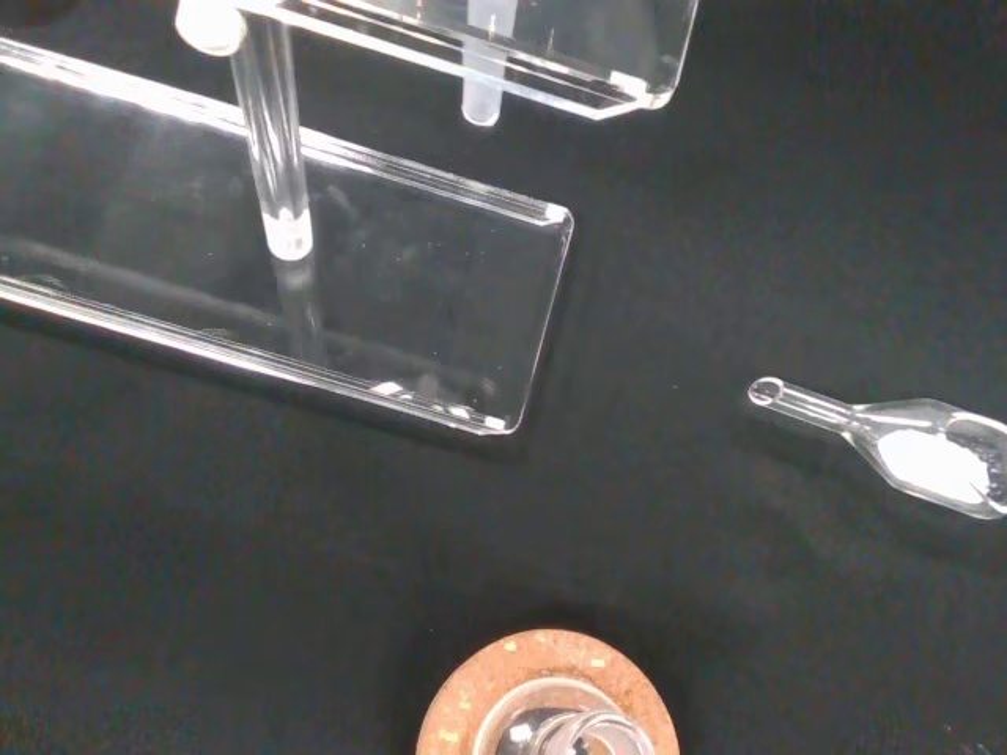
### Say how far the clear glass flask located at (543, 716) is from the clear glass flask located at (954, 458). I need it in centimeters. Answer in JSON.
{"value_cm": 18.7}

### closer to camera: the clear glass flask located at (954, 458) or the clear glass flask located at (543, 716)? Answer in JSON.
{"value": "clear glass flask located at (543, 716)"}

